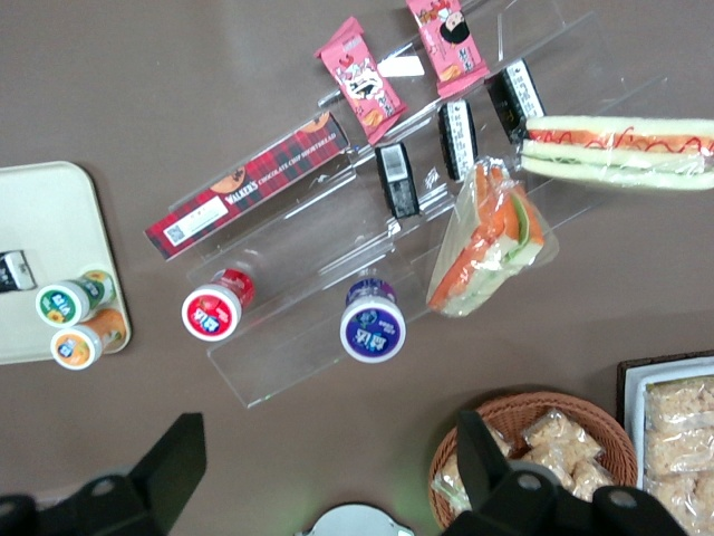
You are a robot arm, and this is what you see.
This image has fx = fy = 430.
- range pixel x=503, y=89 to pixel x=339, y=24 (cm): 22.8
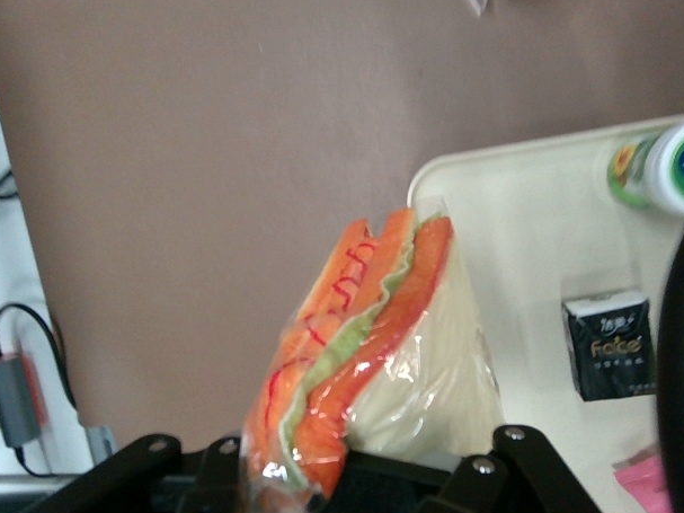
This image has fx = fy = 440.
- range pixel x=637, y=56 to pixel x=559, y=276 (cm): 16.3
